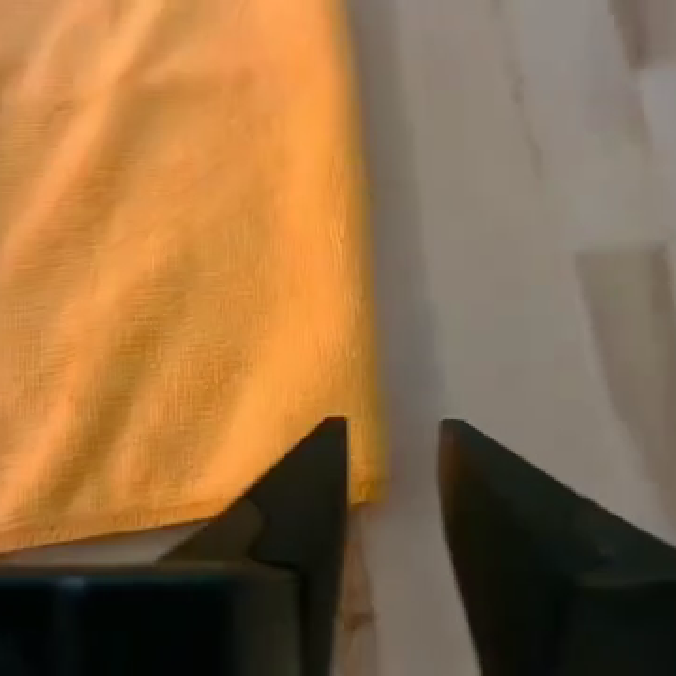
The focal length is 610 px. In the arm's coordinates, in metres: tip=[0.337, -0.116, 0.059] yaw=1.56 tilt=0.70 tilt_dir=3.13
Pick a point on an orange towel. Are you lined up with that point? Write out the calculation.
Orange towel: pixel (62, 327)
Where the gripper would land if lowered vertically: (383, 497)
Error right in the picture ≈ -0.104 m
Error up in the picture ≈ 0.054 m
Picture right, in the arm's axes = (cos(yaw), sin(yaw)) = (cos(1.56), sin(1.56)) = (0.011, 1.000)
Picture up, in the arm's axes = (-sin(yaw), cos(yaw)) = (-1.000, 0.011)
Move = error right × picture right + error up × picture up = -0.104 × (0.011, 1.000) + 0.054 × (-1.000, 0.011) = (-0.055, -0.103) m
Target = tip + move = (0.337, -0.116) + (-0.055, -0.103) = (0.282, -0.219) m
Length of the move = √((-0.055)² + (-0.103)²) = 0.117 m
Lined up (within 0.02 m)? 0.117 ≥ 0.02, so no
